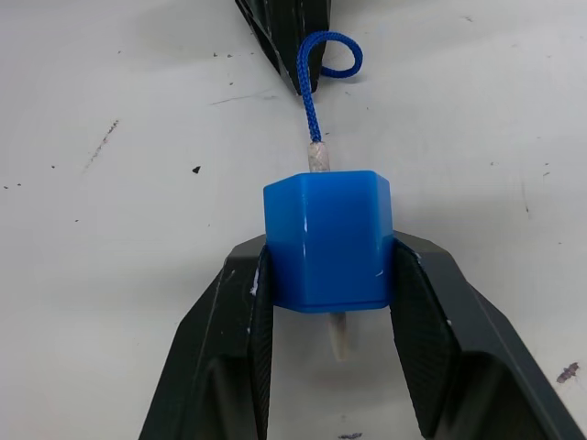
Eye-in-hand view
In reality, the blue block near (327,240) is 3.0 centimeters wide.
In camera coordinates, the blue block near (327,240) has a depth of 7.9 centimeters.
